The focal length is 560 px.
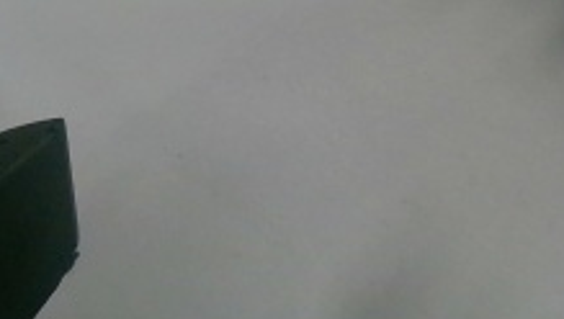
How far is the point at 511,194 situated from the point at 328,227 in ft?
0.249

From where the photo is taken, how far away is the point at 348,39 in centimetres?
24.8

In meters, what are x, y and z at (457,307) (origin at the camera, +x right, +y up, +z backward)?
(0.054, -0.045, -0.175)

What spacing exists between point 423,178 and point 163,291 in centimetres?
10.0

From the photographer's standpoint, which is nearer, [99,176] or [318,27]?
[99,176]

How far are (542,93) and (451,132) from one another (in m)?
0.062

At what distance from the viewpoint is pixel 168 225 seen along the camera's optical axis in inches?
6.77

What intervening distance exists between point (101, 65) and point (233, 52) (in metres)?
0.052

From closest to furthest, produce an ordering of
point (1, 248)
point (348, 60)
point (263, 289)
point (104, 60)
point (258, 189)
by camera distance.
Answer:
point (1, 248) < point (263, 289) < point (258, 189) < point (104, 60) < point (348, 60)

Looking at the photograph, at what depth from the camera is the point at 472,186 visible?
20.8 cm

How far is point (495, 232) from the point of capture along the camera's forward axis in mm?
196

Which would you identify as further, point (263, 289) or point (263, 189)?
point (263, 189)

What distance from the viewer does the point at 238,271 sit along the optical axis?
167 millimetres

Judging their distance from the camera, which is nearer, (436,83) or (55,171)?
(55,171)

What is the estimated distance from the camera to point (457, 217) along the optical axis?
7.75 inches

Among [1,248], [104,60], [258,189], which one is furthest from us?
[104,60]

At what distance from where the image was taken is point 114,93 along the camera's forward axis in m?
0.199

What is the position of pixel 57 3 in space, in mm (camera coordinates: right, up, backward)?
(-91, 63, -222)

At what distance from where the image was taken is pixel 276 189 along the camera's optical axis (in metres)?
0.189

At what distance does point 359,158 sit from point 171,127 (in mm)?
68

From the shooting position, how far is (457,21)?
27.6 cm

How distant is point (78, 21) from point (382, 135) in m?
0.127

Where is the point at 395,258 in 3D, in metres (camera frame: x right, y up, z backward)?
(0.036, -0.031, -0.181)
